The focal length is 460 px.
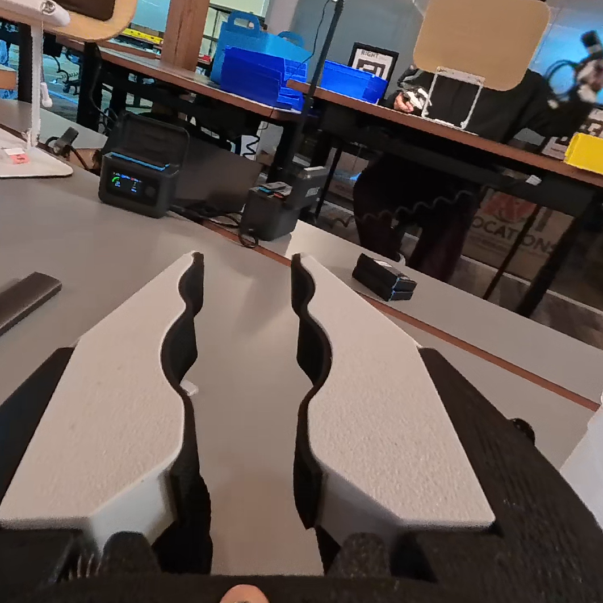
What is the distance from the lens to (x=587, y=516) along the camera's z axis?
0.069 meters

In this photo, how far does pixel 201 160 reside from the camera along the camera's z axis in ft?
1.991

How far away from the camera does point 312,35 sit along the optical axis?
3717 millimetres

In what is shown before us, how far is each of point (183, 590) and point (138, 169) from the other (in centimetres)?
46.6

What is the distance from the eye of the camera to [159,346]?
0.092 m

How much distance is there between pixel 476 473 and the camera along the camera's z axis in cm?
7.3

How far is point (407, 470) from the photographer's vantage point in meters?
0.073

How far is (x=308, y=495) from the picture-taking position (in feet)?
0.254

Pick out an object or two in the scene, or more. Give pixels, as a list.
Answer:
- framed black-and-white sign (373, 61)

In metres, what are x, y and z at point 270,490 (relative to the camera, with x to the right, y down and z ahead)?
(-0.017, 0.089, 0.218)

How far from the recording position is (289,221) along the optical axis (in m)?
0.554

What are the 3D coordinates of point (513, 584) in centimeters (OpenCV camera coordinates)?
(2.5, 3.5, 6.0)
